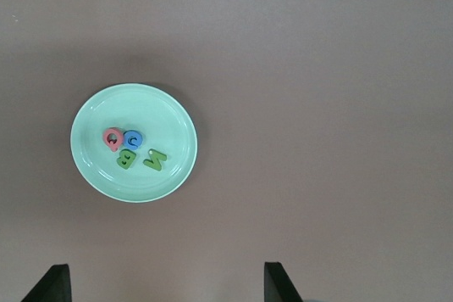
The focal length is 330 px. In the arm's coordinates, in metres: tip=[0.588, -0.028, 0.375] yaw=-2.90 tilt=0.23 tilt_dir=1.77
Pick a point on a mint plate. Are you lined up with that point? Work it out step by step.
Mint plate: pixel (171, 122)
Going straight down, the gripper lands at: (181, 109)
Offset right in the image ~ -0.015 m
Offset up in the image ~ -0.025 m
Image right, in the arm's axes = (cos(yaw), sin(yaw)) = (cos(-2.90), sin(-2.90)) = (-0.971, -0.239)
Image up, in the arm's axes = (-sin(yaw), cos(yaw)) = (0.239, -0.971)
Move = offset right * image right + offset up * image up = -0.015 * (-0.971, -0.239) + (-0.025) * (0.239, -0.971) = (0.009, 0.028) m
New position = tip + move = (0.588, -0.028) + (0.009, 0.028) = (0.597, 0.000) m
Distance to move = sqrt(0.009**2 + 0.028**2) = 0.029 m
Lined up (within 0.02 m)? 0.029 >= 0.02, so no
